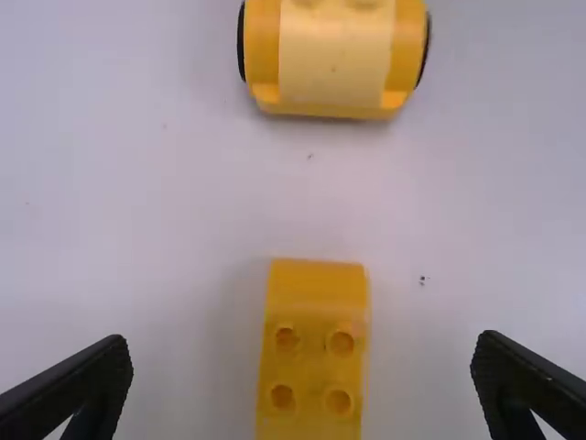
**Question:** How much do I need to move up or down, in my own frame, to center the gripper on the small yellow block at x=316, y=367? [meters]
**Answer:** down 0.011 meters

**Question:** How far must the arm move sideways so the gripper is aligned with the small yellow block at x=316, y=367? [meters]
**Answer:** right 0.004 meters

**Question:** Distance from the jaw tips to the small yellow block at x=316, y=367 along the approach axis? [meters]
**Answer:** 0.005 meters

